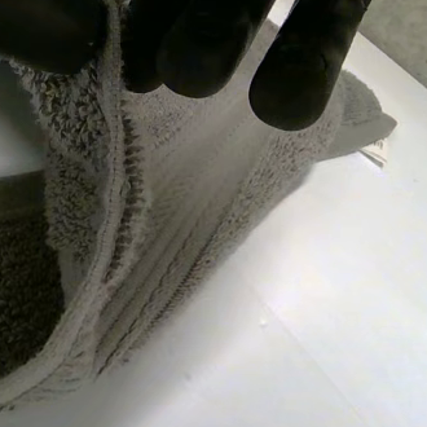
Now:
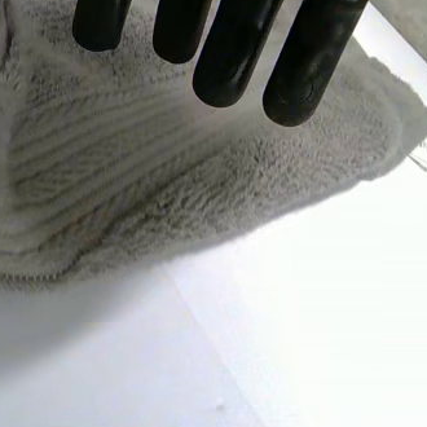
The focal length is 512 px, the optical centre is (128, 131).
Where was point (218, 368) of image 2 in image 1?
[260, 301]
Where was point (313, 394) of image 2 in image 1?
[332, 321]
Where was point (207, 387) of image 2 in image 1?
[255, 312]
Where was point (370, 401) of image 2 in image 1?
[377, 330]
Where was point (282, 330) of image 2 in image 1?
[305, 280]
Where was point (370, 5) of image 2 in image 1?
[361, 35]
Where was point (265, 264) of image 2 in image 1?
[287, 236]
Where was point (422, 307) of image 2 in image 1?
[418, 270]
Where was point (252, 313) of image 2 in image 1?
[281, 268]
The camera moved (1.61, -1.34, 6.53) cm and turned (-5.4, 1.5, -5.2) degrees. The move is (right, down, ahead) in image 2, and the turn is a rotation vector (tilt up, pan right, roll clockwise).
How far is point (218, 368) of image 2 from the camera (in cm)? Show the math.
Match in image 1: (260, 301)
Lens distortion: small
With the camera's turn undone = (260, 301) rotated by (5.4, -1.5, 5.2) degrees = (229, 258)
Disparity in y = 258 - 368 = -110 px
Pixels from centre = 258 - 131 = 127 px
Depth = (focal length * move down - pixels from centre * move ahead) / disparity = (512 * (-1.34) - 127 * 6.53) / (-110) = (-686.08 - 829.31) / (-110) = -1515.39 / (-110) = 13.8 cm
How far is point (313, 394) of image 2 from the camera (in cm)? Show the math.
Match in image 1: (332, 321)
Lens distortion: small
With the camera's turn undone = (332, 321) rotated by (5.4, -1.5, 5.2) degrees = (295, 283)
Disparity in y = 283 - 394 = -111 px
Pixels from centre = 283 - 131 = 152 px
Depth = (focal length * move down - pixels from centre * move ahead) / disparity = (512 * (-1.34) - 152 * 6.53) / (-111) = (-686.08 - 992.56) / (-111) = -1678.64 / (-111) = 15.1 cm
